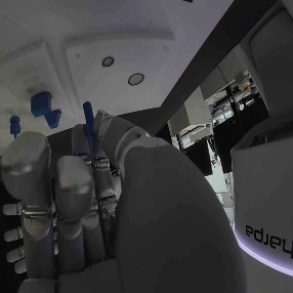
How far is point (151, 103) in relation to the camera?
0.911ft

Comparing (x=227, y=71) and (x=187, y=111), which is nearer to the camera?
(x=227, y=71)

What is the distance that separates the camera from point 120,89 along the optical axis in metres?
0.190

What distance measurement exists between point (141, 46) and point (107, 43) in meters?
0.035

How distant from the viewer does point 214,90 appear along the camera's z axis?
970mm

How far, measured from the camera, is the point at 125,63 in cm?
14.8

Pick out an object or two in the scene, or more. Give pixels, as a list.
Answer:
- thin blue pin [87,122]

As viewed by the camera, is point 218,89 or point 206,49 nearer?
point 206,49

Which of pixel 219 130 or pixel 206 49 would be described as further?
pixel 219 130

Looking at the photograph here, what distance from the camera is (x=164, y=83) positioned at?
8.74 inches

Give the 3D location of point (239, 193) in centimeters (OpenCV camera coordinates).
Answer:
(15.8, 5.5, 19.9)

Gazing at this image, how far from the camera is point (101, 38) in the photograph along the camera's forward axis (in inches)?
4.31

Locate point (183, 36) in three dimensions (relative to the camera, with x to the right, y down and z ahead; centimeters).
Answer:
(4.4, -10.2, 14.1)

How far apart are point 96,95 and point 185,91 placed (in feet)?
0.587

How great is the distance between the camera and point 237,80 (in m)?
0.810

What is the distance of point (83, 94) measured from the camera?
0.166m

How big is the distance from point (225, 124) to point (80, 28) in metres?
1.225

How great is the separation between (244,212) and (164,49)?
223 mm
